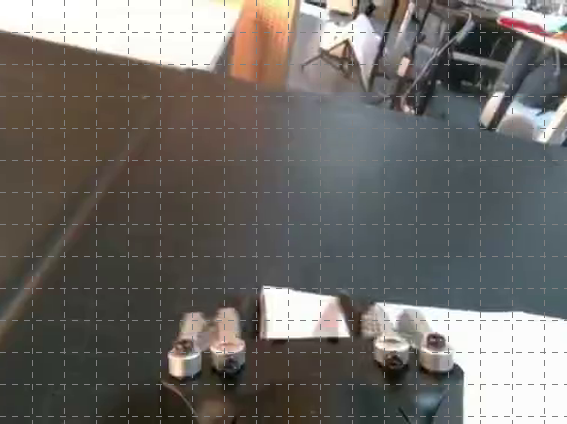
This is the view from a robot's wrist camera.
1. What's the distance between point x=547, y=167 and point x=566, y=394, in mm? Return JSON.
{"result_mm": 363}
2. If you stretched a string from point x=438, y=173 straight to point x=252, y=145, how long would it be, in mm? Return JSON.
{"result_mm": 208}
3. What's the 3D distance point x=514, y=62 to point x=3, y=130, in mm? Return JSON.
{"result_mm": 4191}
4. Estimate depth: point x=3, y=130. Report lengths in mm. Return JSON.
{"result_mm": 328}
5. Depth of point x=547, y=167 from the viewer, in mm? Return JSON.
{"result_mm": 493}
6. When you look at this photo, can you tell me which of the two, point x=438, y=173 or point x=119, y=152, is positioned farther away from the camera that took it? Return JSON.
{"result": "point x=438, y=173"}
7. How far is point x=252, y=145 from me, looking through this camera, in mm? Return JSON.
{"result_mm": 394}
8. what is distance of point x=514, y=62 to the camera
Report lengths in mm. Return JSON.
{"result_mm": 3518}
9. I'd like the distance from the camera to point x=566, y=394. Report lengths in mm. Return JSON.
{"result_mm": 222}
